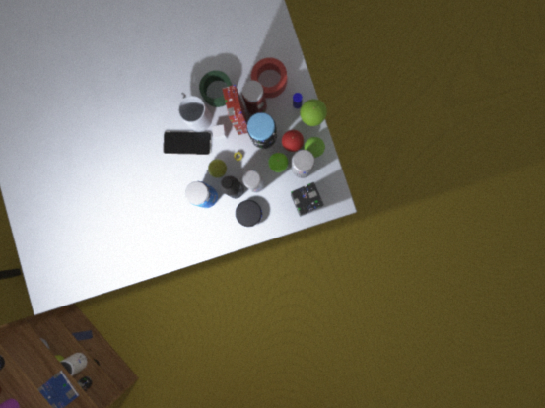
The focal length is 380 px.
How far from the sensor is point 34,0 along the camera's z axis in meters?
1.314

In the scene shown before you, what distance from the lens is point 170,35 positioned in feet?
4.193

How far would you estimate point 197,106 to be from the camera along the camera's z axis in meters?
1.243

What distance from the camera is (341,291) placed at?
2.034 metres

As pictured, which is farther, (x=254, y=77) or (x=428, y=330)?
(x=428, y=330)

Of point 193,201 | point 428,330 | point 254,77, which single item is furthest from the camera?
point 428,330

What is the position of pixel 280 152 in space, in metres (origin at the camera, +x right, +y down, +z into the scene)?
(0.024, -0.166, 1.230)

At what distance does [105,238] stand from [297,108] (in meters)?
0.753

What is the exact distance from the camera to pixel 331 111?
2108 millimetres

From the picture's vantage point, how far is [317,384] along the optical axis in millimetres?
2005

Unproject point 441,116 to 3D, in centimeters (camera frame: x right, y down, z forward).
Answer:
(89.1, -46.2, 207.6)

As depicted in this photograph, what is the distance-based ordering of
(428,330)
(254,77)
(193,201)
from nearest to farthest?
(193,201), (254,77), (428,330)

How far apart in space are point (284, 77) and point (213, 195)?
1.405ft

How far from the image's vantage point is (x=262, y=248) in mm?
2072

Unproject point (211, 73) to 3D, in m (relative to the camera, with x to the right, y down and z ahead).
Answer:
(-0.194, -0.413, 1.211)

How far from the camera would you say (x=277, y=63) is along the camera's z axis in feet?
3.946

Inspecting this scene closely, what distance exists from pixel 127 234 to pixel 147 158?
0.258 meters

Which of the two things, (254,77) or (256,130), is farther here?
(254,77)

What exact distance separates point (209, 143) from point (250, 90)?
9.29 inches

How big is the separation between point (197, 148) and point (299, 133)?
0.331 meters

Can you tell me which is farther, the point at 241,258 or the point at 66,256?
the point at 241,258

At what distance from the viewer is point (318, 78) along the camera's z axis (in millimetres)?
2125

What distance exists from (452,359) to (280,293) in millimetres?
938
